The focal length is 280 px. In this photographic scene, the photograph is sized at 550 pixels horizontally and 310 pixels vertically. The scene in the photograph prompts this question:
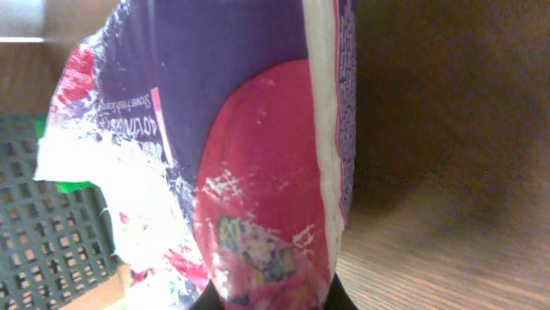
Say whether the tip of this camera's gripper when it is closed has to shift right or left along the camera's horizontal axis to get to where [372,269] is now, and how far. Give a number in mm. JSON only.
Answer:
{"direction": "right", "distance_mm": 43}

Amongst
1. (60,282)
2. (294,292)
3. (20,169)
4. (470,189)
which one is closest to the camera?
(294,292)

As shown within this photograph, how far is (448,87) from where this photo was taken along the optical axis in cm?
8.0

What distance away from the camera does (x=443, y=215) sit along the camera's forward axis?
90 mm

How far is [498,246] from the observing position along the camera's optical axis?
3.17 inches

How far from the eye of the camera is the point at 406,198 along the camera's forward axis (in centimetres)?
9.8

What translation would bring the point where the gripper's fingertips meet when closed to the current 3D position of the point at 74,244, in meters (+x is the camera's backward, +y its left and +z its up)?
(-0.418, 0.368, -0.132)

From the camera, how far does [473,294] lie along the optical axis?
0.293ft

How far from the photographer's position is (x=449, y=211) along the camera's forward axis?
0.289ft

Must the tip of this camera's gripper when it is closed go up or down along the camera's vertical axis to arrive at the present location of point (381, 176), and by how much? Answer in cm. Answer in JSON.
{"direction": "up", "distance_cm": 2.7}

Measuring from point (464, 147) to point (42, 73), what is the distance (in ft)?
3.280

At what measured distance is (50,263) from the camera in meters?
0.487

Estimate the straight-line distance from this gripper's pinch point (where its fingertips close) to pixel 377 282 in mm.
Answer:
54

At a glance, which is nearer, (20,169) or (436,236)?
(436,236)

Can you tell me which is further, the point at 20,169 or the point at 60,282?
the point at 60,282

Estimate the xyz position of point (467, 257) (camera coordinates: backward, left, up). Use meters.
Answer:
(-0.088, -0.062, -0.033)

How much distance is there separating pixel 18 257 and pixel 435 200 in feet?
2.033

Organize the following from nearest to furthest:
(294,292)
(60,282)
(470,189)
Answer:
(294,292) → (470,189) → (60,282)

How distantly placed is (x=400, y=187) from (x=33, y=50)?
3.302 ft

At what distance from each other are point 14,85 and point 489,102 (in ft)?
3.283

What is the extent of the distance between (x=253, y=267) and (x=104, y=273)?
62.7 centimetres

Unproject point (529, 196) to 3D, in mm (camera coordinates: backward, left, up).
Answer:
(-72, -67, -11)

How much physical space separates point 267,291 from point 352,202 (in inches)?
2.57

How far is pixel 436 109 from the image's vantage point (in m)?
0.083

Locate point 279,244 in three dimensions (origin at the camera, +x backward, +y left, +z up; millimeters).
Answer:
(-62, -2, -20)

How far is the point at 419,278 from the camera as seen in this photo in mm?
102

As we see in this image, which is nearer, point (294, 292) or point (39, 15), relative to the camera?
point (294, 292)
